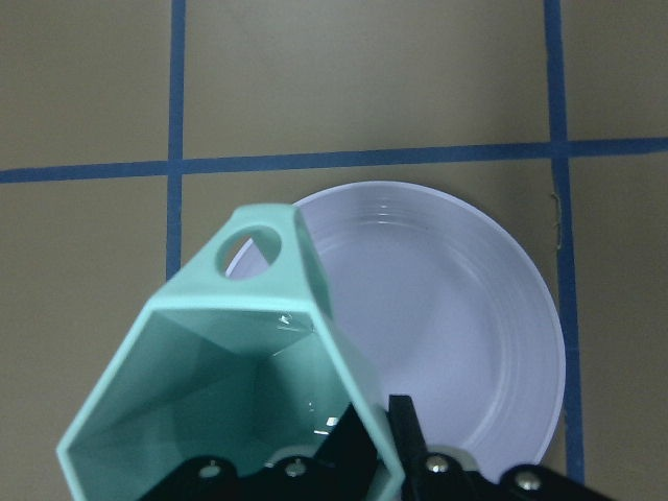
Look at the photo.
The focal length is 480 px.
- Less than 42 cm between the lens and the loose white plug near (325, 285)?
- no loose white plug in this image
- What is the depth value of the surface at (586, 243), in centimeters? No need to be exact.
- 28 cm
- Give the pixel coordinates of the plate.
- (459, 323)
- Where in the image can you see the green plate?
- green plate not visible
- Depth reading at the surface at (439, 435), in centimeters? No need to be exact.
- 28 cm
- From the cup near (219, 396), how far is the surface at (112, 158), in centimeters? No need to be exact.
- 21 cm
